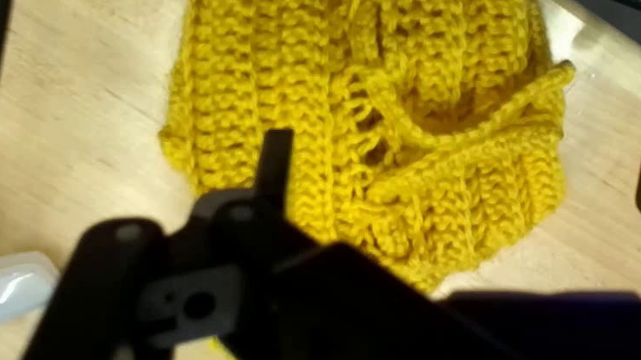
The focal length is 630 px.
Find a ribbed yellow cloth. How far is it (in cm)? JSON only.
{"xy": [367, 46], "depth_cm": 23.3}
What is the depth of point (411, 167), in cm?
24.0
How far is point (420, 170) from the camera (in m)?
0.24
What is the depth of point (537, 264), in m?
0.31
